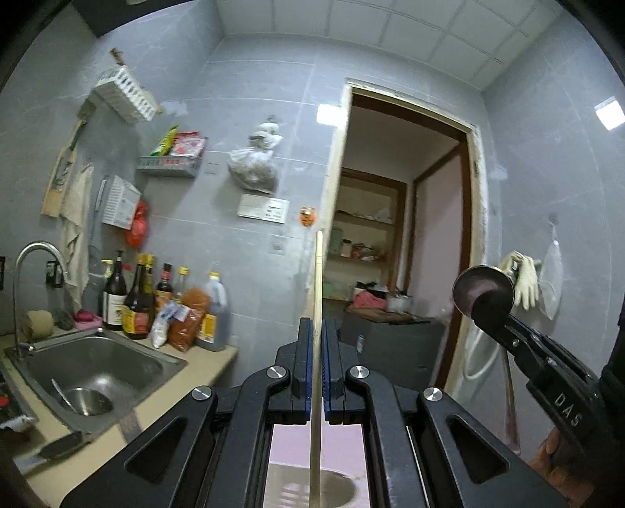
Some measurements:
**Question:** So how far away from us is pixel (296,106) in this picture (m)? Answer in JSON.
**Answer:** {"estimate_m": 0.86}

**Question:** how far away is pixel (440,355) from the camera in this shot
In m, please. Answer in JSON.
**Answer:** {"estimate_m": 1.24}

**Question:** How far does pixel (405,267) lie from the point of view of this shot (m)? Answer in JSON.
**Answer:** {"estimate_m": 2.03}

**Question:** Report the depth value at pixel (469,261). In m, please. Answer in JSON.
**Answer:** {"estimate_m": 0.94}

